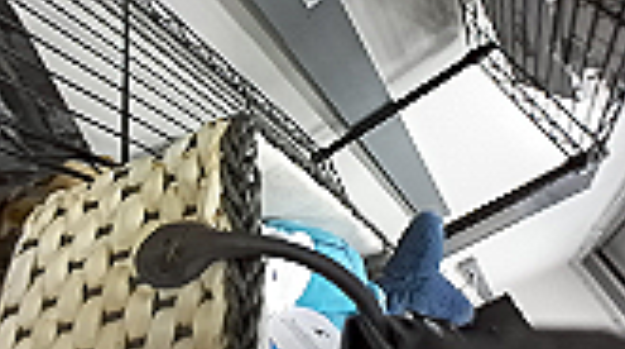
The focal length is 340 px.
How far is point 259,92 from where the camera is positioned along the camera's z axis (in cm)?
53.1

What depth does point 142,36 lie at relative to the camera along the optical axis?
384 mm

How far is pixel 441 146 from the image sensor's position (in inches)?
30.26

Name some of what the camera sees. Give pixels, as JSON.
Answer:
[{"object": "woven wall", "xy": [81, 271]}]

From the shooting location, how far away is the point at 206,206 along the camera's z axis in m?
0.15

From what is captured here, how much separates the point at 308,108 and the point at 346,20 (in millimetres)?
157

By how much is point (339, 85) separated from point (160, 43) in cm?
27.4

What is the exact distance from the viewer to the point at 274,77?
1.765 ft

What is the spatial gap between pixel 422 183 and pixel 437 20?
1.237 ft

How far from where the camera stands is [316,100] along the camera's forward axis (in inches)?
23.29

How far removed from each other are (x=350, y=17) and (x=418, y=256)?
366 millimetres

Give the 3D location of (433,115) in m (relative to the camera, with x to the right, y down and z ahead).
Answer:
(0.249, -0.120, 0.702)

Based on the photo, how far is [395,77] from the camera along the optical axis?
0.61 metres

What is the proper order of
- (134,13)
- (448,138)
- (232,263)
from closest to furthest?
(232,263), (134,13), (448,138)

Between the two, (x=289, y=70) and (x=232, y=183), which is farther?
(x=289, y=70)

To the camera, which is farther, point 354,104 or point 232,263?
point 354,104

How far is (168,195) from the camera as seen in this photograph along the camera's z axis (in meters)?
0.16

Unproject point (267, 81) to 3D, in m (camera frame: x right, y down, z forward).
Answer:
(-0.071, -0.146, 0.539)
